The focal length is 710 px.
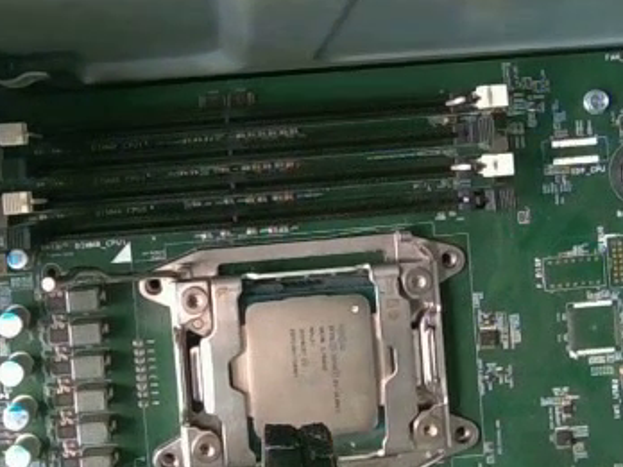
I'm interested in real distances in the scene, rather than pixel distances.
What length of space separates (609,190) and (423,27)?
0.097 m

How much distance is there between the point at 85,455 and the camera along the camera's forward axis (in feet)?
0.718

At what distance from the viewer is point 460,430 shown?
9.38 inches

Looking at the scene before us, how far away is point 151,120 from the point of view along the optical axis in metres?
0.219

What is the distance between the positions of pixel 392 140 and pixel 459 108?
0.023m

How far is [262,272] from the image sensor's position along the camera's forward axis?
0.225 m

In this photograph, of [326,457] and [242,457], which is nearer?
[326,457]

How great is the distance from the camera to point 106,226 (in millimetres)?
219

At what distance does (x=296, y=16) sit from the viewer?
153 millimetres

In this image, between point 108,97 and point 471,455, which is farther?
point 471,455

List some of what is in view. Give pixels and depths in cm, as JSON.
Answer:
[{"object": "green motherboard", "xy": [534, 453], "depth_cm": 24.0}, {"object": "cpu cover", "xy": [197, 369], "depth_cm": 22.1}]

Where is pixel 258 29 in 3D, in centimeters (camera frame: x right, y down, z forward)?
(-1.3, -4.8, 16.5)

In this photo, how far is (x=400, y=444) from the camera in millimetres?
228

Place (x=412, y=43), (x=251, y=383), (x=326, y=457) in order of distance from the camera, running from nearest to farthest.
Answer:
(x=326, y=457), (x=412, y=43), (x=251, y=383)

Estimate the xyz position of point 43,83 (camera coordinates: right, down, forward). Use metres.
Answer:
(-0.082, -0.046, 0.208)

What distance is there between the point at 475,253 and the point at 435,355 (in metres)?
0.035

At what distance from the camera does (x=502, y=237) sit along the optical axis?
234 mm
